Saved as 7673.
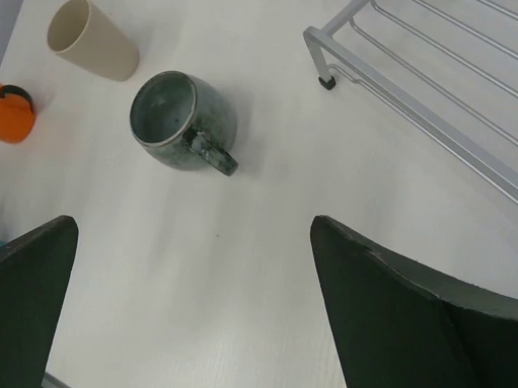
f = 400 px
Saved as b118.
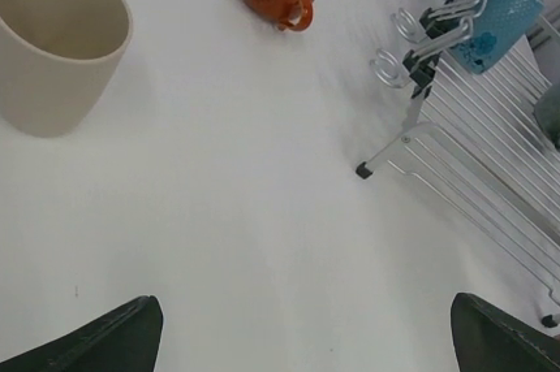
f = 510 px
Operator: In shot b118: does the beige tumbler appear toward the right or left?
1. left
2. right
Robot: 1
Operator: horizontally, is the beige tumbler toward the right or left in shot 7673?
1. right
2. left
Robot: 2
